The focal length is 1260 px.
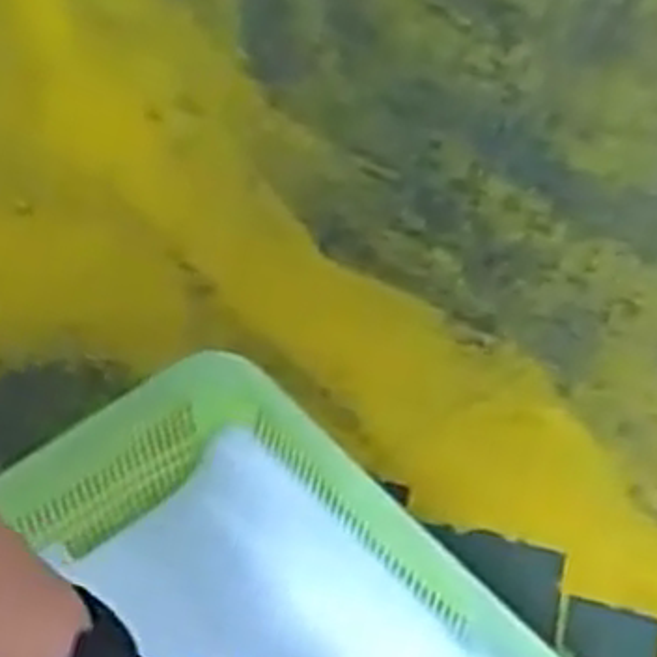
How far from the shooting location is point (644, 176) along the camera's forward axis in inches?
37.43

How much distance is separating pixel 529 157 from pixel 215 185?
230 mm

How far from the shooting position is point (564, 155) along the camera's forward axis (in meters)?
0.955

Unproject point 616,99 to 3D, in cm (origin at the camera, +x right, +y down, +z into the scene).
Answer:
(21.5, -16.9, 98.2)

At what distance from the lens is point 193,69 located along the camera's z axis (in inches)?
38.72

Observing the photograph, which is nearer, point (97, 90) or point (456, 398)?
point (456, 398)

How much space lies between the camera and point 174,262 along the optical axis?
0.878 meters

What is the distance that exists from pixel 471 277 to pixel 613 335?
0.338ft

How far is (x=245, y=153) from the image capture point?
3.063 ft

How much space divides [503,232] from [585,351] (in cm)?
11.5

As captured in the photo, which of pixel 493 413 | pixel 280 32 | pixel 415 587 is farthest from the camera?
pixel 280 32

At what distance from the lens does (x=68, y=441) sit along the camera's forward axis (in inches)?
28.01

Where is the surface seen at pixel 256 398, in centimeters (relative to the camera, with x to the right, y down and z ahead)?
(-4.1, 4.0, 70.8)

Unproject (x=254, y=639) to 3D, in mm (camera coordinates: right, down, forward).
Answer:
(-40, 171, 679)

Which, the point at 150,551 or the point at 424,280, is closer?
the point at 150,551

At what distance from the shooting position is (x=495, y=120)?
969mm

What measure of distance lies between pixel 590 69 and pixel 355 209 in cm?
23.7

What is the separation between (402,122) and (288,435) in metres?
0.334

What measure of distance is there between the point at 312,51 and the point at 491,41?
141 mm

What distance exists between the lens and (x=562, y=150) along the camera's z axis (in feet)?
3.142

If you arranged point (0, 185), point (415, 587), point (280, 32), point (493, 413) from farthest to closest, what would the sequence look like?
1. point (280, 32)
2. point (0, 185)
3. point (493, 413)
4. point (415, 587)

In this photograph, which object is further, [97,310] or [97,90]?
[97,90]

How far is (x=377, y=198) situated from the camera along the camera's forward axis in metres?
0.918
